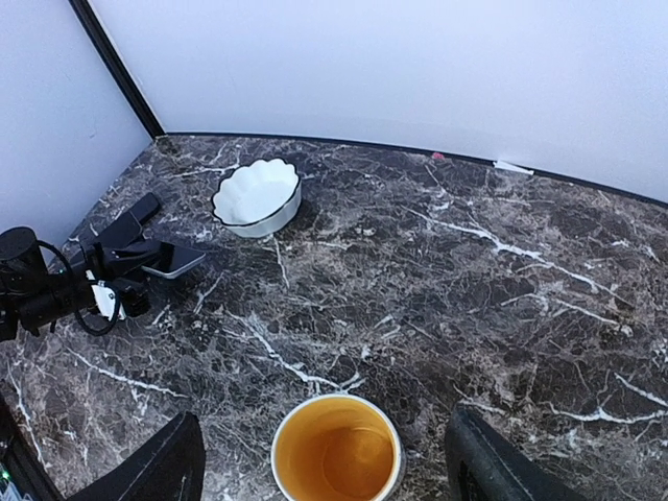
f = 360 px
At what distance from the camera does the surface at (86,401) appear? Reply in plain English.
About 40.9 centimeters.
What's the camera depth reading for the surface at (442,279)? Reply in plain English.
Roughly 39.9 centimeters from the viewpoint.
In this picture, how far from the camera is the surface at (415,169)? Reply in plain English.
51.5 centimeters, roughly.
